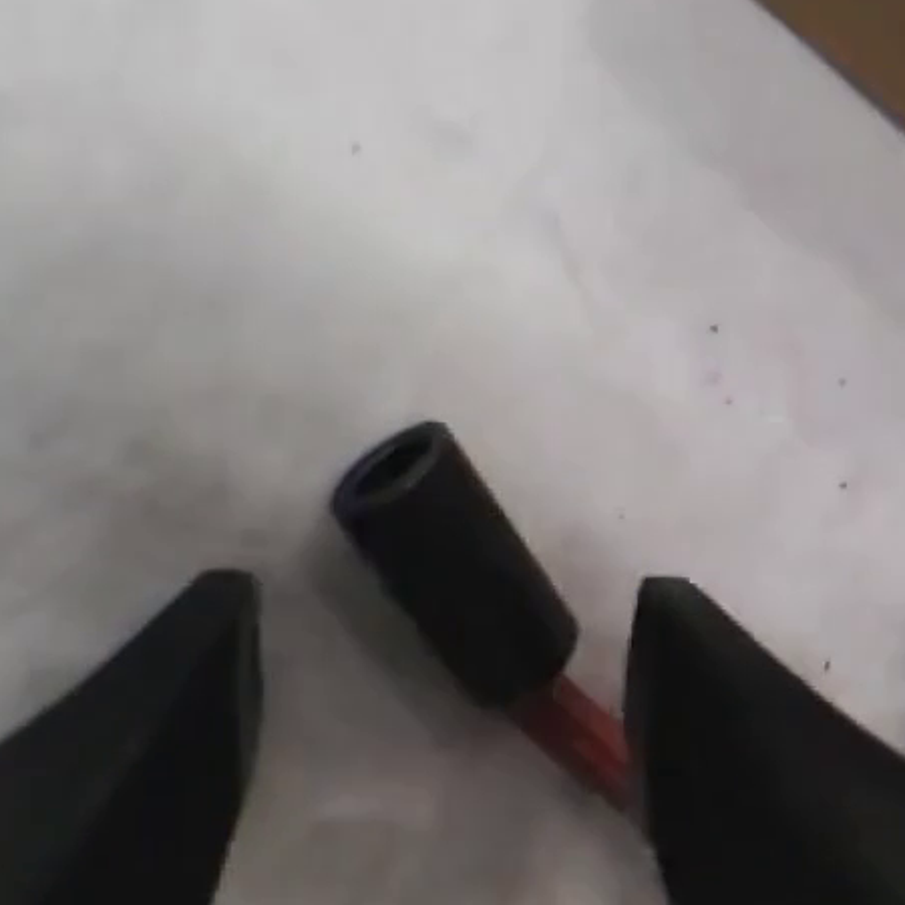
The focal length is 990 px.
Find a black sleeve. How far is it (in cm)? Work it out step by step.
Pixel: (453, 564)
Edges: (374, 449), (537, 691)
Apparent span = sqrt((537 - 374)^2 + (691 - 449)^2) = 292 px
True span ≈ 3.6 cm
Depth = focal length * true span / apparent span = 990 * 3.6 / 292 = 12.2 cm
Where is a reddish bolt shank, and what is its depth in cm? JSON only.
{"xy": [584, 727], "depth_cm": 14.0}
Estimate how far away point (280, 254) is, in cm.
12.9
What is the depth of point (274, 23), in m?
0.127
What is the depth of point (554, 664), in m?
0.123
